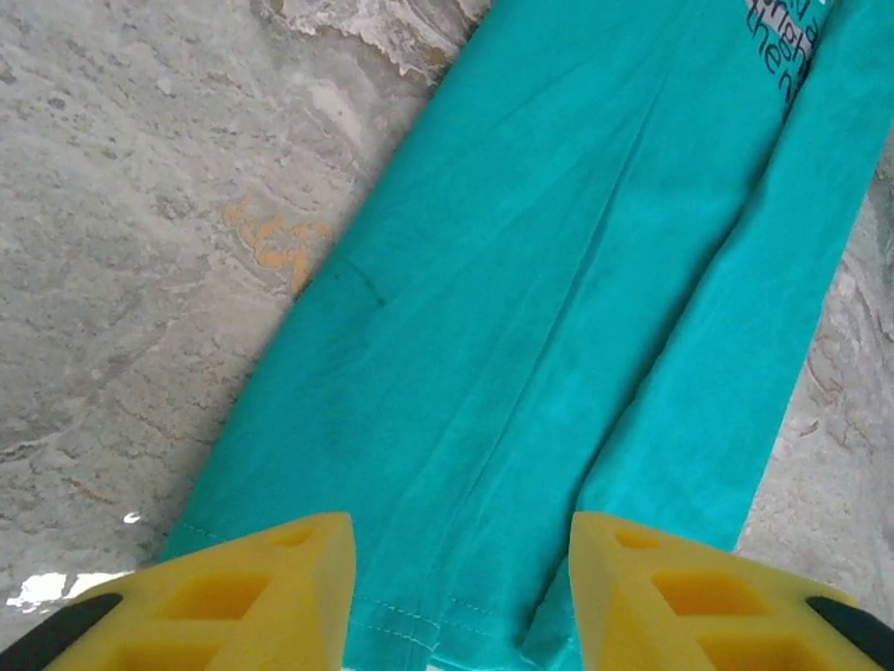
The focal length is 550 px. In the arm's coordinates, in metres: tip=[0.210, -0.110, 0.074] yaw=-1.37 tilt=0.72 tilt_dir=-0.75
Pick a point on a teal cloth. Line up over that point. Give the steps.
Teal cloth: pixel (556, 322)
Spot straight below the gripper: (325, 461)
Error right in the image ≈ 0.082 m
Error up in the image ≈ 0.034 m
Image right, in the arm's axes = (cos(yaw), sin(yaw)) = (cos(-1.37), sin(-1.37)) = (0.199, -0.980)
Image up, in the arm's axes = (-sin(yaw), cos(yaw)) = (0.980, 0.199)
Move = error right × image right + error up × image up = 0.082 × (0.199, -0.980) + 0.034 × (0.980, 0.199) = (0.050, -0.074) m
Goal = tip + move = (0.210, -0.110) + (0.050, -0.074) = (0.260, -0.184) m
Length of the move = √(0.050² + (-0.074)²) = 0.089 m
Lined up before the move (within 0.02 m)? 0.089 ≥ 0.02, so no
